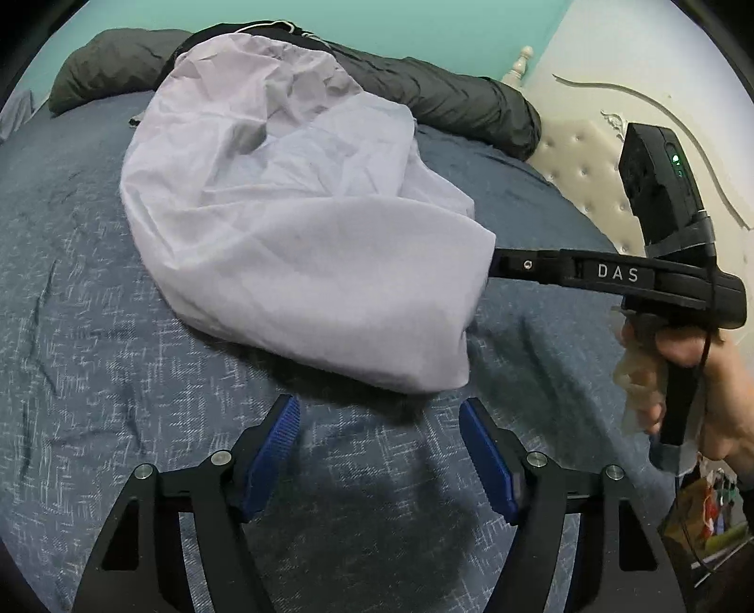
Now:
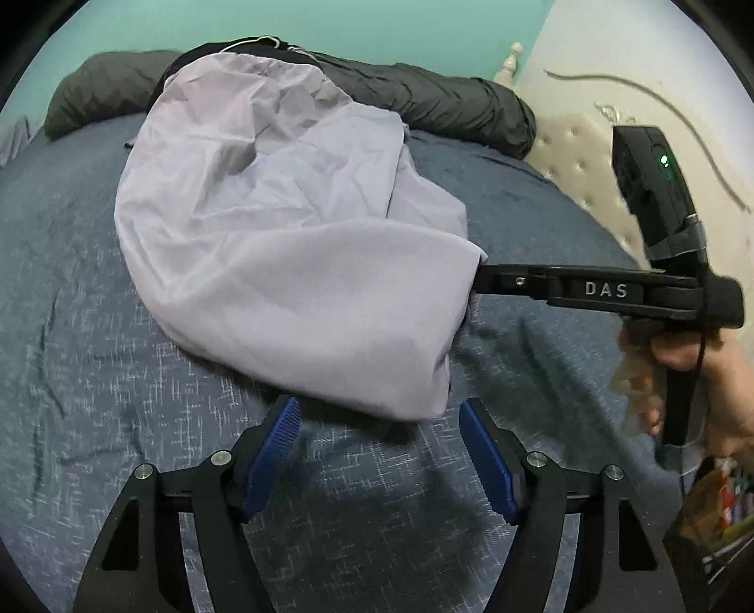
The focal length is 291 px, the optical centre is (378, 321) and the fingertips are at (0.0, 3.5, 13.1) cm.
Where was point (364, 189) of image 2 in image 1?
[374, 179]
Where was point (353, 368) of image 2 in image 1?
[379, 337]
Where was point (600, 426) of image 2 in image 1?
[595, 426]
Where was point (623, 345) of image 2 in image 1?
[626, 341]
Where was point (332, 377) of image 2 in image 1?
[357, 346]
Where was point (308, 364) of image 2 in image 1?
[332, 333]
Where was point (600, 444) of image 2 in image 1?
[595, 444]
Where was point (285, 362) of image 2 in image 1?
[308, 331]
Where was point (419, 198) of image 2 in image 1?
[428, 190]
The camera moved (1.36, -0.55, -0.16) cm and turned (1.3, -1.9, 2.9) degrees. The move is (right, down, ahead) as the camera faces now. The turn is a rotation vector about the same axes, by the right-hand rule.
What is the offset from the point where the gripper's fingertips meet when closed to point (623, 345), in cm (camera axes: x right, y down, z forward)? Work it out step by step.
In image 1: (626, 341)
Lens distortion: too large to triangulate
Estimated depth ≈ 12.3 cm
Right of the camera ≈ 14.2 cm
Down from the camera ≈ 1.4 cm
From the fingertips = (right, down, depth) - fingertips = (14.2, 1.4, 12.3) - (0.0, 3.5, 13.1) = (14.2, -2.1, -0.8) cm
Would the fingertips close on that exact spot? no
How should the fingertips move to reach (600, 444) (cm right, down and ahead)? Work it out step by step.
In image 1: (595, 444)
Lens distortion: too large to triangulate
Estimated depth ≈ 20.7 cm
Right of the camera ≈ 22.2 cm
Down from the camera ≈ 12.3 cm
From the fingertips = (right, down, depth) - fingertips = (22.2, 12.3, 20.7) - (0.0, 3.5, 13.1) = (22.2, 8.8, 7.6) cm
Would the fingertips close on that exact spot? no
